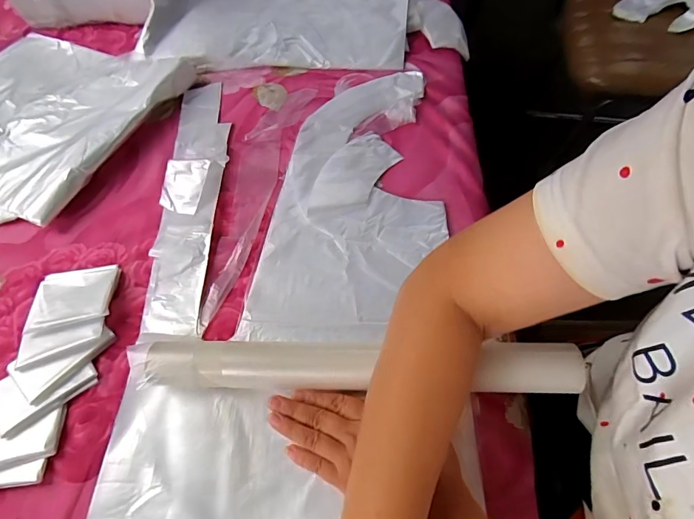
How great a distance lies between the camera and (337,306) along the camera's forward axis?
407 mm

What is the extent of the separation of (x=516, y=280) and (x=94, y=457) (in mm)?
368

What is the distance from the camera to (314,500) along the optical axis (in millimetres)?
326

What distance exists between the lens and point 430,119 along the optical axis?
0.536 meters

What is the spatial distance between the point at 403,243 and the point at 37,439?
1.231ft

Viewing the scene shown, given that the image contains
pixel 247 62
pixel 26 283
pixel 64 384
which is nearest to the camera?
pixel 64 384

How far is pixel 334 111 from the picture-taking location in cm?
55.3

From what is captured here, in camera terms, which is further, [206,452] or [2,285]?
[2,285]

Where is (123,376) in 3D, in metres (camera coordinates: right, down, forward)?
(-0.210, 0.110, 0.387)

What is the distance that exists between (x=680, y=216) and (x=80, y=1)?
2.836ft

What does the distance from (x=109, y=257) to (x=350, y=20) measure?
484mm

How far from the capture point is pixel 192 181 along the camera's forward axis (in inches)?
18.87

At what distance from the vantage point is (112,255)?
460 mm

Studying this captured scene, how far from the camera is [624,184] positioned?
8.17 inches

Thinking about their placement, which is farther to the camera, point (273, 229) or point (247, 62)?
point (247, 62)

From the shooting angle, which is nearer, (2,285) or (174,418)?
(174,418)

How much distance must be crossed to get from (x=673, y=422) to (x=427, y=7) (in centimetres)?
66.1

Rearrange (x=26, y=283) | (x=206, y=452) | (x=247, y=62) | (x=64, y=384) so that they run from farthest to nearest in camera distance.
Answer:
(x=247, y=62) > (x=26, y=283) > (x=64, y=384) > (x=206, y=452)

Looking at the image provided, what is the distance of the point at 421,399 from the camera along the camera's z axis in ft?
0.861

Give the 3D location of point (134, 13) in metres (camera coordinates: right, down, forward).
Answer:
(-0.367, -0.426, 0.694)

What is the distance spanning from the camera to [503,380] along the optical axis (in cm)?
33.3

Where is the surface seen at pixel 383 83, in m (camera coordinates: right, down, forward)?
(0.051, -0.244, 0.565)

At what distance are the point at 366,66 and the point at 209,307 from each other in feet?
1.349
